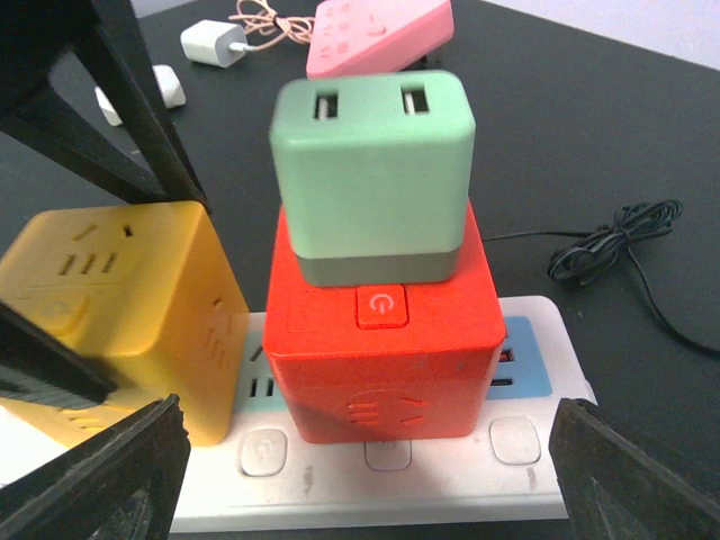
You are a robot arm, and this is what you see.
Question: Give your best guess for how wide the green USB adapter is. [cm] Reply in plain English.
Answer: The green USB adapter is approximately 4.0 centimeters in width.

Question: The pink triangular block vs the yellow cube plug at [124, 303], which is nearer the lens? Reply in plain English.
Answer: Between the yellow cube plug at [124, 303] and the pink triangular block, the nearer to the camera turns out to be the yellow cube plug.

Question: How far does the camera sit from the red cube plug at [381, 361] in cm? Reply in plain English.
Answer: From the viewpoint of this photo, the red cube plug at [381, 361] is 10.6 centimeters away.

